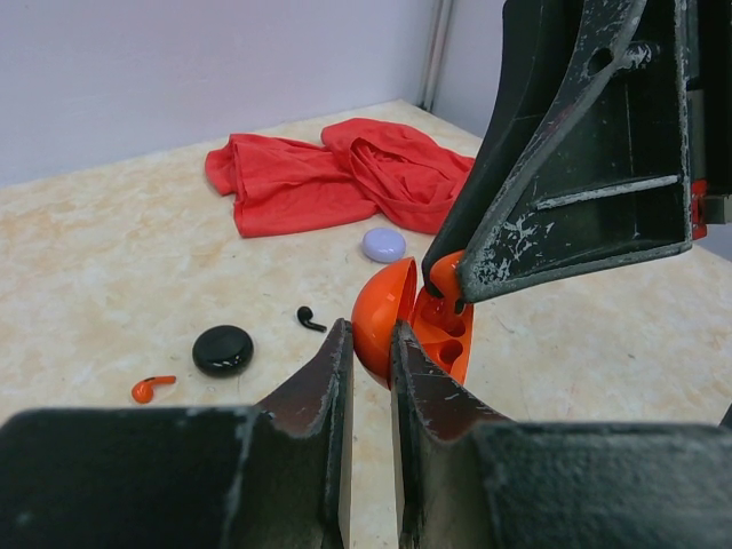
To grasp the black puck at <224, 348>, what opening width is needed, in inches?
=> 1.9 inches
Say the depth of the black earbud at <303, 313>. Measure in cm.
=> 41.7 centimeters
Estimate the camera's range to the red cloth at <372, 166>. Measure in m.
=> 0.587 meters
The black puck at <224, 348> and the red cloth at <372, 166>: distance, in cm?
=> 32.3 centimeters
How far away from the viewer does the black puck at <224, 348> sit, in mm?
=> 367 millimeters
